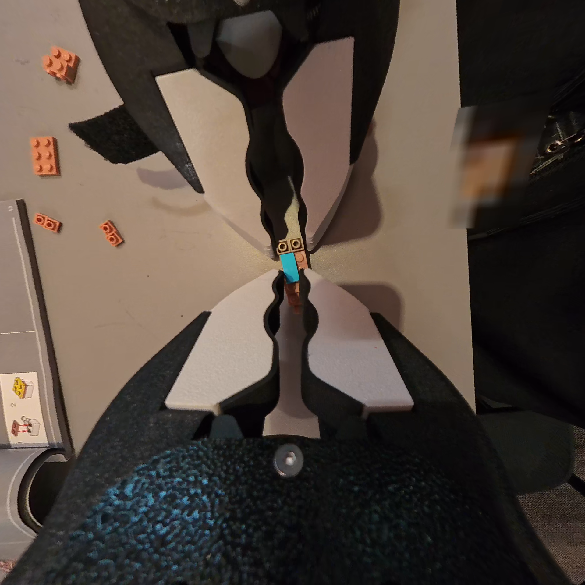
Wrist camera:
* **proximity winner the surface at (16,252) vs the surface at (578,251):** surface at (578,251)
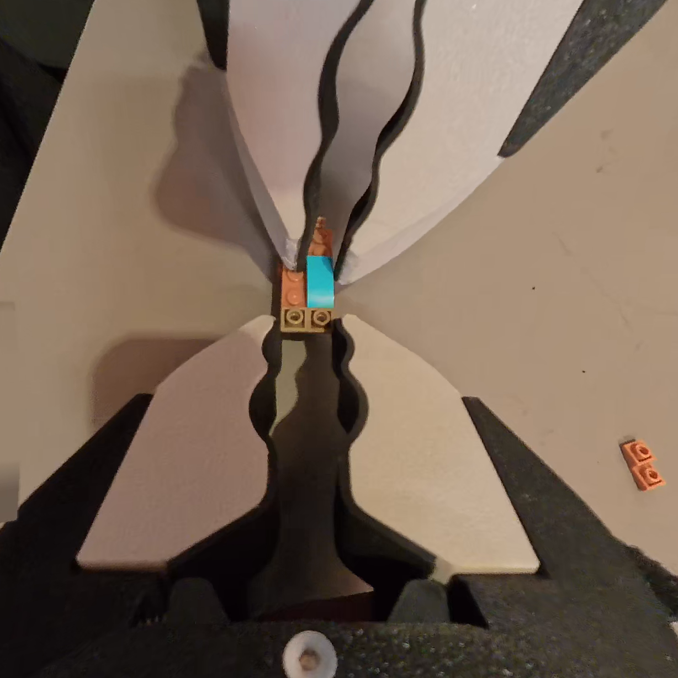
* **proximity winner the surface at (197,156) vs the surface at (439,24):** surface at (439,24)
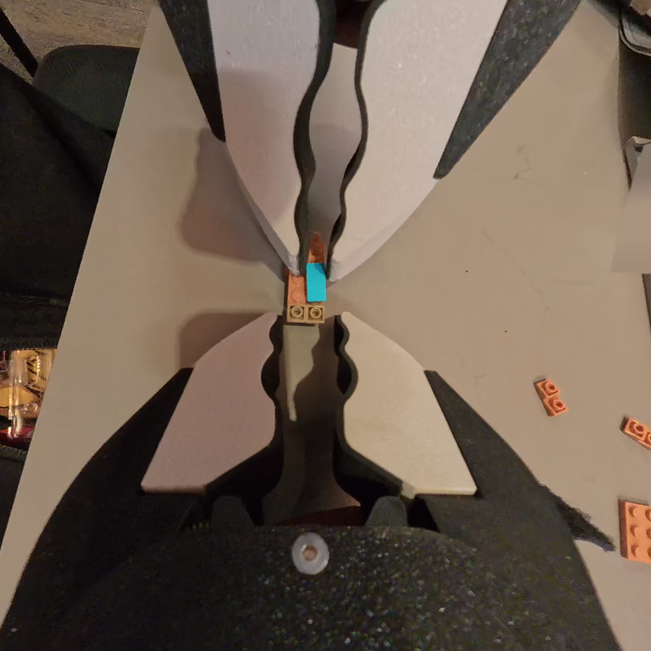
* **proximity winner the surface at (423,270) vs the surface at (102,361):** surface at (102,361)
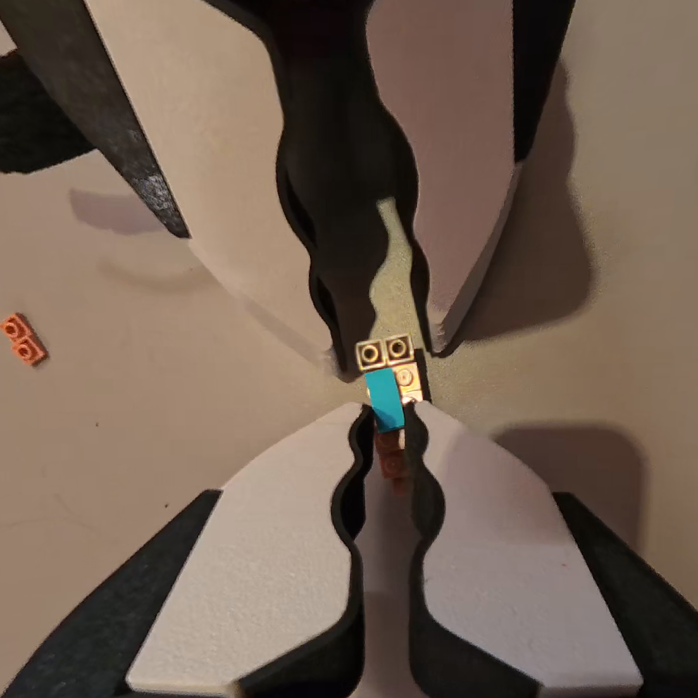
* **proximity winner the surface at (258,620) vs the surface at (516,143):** surface at (258,620)
